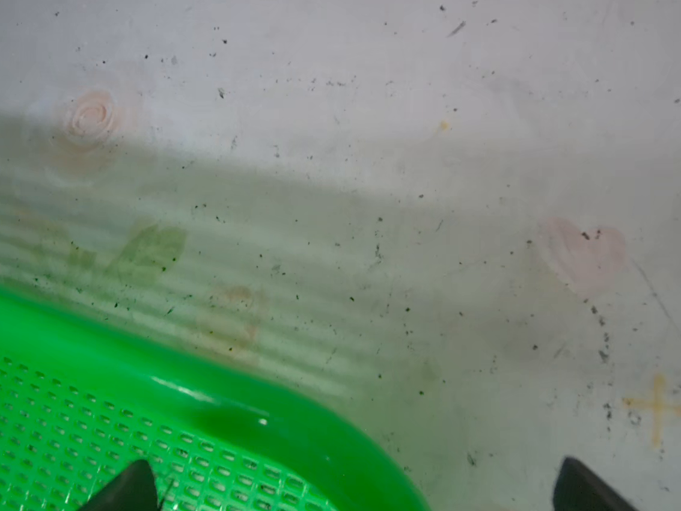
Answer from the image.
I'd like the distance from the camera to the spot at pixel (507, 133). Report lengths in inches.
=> 7.6 inches
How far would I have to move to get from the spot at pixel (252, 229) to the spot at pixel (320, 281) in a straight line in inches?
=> 1.8 inches
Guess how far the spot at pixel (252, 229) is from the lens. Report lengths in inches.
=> 8.5 inches
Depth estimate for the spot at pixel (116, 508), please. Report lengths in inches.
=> 3.1 inches
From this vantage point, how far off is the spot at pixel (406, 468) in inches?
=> 7.2 inches
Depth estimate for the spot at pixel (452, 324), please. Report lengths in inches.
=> 7.4 inches
